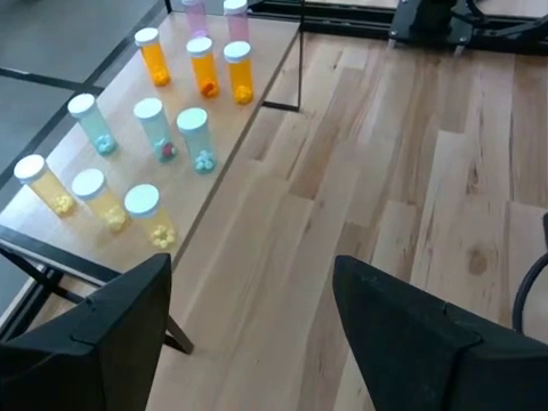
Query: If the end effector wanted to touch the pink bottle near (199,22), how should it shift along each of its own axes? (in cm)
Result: left 4.6 cm; up 11.9 cm; forward 42.6 cm
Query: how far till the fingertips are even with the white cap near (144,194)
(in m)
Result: roughly 0.166 m
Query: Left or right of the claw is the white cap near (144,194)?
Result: left
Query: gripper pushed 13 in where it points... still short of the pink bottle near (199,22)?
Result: yes
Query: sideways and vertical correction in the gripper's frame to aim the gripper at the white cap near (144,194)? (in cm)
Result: left 7.2 cm; down 2.9 cm
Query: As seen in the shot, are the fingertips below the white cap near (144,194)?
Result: yes
